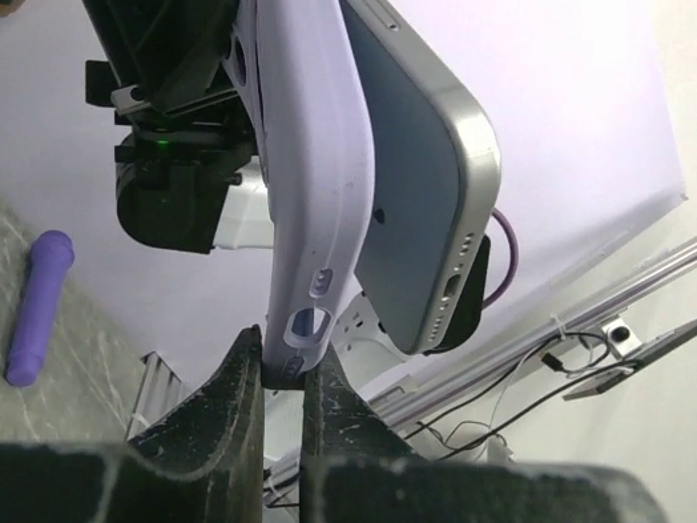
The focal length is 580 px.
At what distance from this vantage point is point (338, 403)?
0.096 metres

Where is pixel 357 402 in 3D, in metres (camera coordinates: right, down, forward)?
(0.001, 0.024, 0.096)

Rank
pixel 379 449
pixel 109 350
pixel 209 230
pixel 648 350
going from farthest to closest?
pixel 648 350 > pixel 109 350 > pixel 209 230 > pixel 379 449

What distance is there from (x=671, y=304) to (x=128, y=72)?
1.147m

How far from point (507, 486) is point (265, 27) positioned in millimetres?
99

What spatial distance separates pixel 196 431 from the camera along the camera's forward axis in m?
0.082

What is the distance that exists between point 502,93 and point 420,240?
76.7cm

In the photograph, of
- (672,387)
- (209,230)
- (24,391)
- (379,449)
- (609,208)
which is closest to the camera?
(379,449)

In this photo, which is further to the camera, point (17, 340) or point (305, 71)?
point (17, 340)

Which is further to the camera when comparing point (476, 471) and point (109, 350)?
point (109, 350)

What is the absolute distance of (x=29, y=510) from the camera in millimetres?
31

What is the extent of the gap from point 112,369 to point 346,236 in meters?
0.689

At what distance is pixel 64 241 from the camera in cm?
67.1

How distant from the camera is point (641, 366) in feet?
2.506

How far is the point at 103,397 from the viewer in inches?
25.36

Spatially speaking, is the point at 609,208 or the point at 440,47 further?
the point at 609,208

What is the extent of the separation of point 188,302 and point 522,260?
52.7 cm

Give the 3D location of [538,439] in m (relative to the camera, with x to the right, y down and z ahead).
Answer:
(0.403, 0.382, 1.238)

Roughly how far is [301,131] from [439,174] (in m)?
0.025

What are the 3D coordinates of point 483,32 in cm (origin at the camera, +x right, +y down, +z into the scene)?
(17.7, -30.2, 77.6)

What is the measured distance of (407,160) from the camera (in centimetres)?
10.5

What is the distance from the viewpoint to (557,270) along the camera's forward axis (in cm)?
97.2

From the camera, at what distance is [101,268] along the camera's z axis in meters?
0.775
